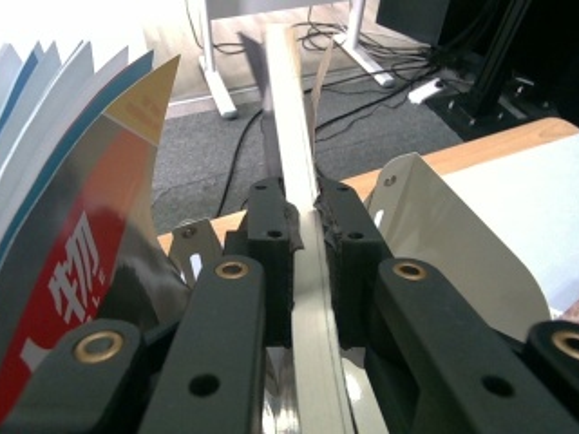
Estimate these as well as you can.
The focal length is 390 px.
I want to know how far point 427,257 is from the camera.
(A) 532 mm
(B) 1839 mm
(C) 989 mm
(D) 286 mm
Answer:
D
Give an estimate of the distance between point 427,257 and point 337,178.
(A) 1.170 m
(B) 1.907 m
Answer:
A
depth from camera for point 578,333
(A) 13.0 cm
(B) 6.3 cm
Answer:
B
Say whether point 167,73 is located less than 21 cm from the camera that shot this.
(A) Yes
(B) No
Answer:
A
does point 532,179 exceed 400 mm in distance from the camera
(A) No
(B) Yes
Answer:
B
